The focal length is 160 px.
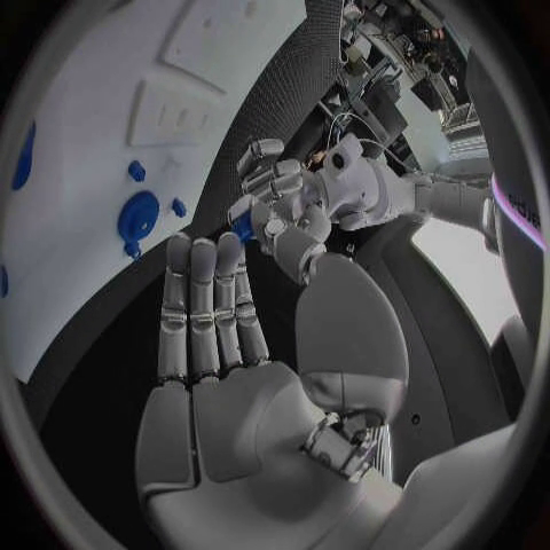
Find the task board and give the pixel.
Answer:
(81,138)

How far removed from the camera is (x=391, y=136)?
2.412 ft

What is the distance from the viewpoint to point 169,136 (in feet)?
0.408
